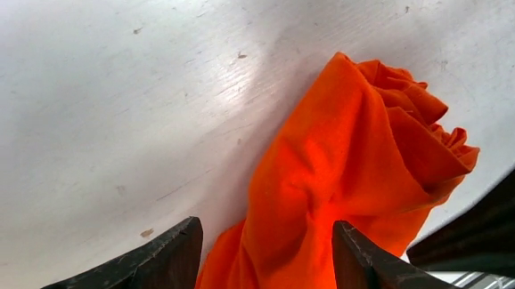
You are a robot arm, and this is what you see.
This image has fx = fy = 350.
Check the distance from my fingertips to the bright orange-red cloth t-shirt near (361, 156).

about 5.1 cm

